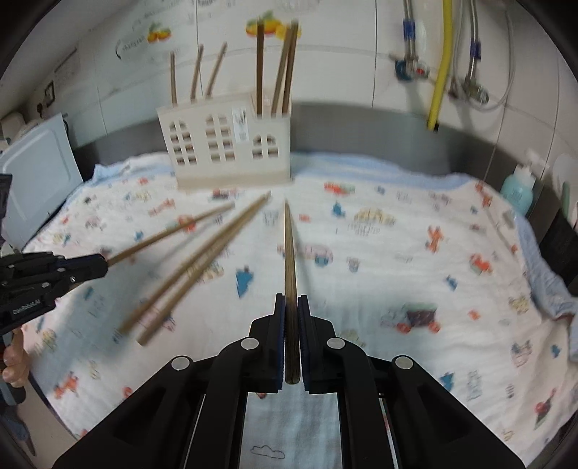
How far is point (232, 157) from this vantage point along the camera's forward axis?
293 mm

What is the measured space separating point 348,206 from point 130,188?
1.360ft

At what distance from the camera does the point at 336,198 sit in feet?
0.983

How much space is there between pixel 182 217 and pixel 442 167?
0.491 meters

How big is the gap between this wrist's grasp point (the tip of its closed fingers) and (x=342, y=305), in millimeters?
70

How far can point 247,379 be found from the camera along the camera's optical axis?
2.57 inches

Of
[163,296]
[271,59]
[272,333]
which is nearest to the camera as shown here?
[272,333]

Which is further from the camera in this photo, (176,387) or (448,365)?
(448,365)

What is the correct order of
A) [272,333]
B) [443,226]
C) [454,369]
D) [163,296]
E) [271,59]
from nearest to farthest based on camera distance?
[272,333]
[454,369]
[163,296]
[443,226]
[271,59]

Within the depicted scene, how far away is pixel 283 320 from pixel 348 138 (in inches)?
14.66

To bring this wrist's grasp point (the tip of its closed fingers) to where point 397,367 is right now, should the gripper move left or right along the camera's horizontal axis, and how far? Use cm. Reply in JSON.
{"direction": "right", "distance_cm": 3.7}

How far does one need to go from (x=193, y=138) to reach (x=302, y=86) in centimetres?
22.1

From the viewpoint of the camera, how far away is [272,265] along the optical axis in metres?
0.216

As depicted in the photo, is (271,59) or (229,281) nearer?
(229,281)

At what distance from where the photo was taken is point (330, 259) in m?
0.220

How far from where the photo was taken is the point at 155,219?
278 millimetres

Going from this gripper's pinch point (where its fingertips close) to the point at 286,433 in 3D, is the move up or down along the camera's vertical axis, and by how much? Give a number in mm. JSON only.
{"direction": "down", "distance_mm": 87}

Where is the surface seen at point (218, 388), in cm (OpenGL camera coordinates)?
(-2.2, -4.4, -5.6)

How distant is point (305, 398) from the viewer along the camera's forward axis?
4.98 inches

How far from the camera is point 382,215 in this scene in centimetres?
27.0

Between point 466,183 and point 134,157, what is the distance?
0.716 m

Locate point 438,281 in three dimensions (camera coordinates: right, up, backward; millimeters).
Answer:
(155, -38, -190)

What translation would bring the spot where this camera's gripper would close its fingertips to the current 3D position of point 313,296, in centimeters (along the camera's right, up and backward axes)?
(2.1, -0.8, -6.0)

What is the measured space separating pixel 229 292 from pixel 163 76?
0.472m

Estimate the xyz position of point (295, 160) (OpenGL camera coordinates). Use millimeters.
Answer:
(13, 153, -380)

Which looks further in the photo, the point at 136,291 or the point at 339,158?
the point at 339,158

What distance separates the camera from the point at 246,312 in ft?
0.585
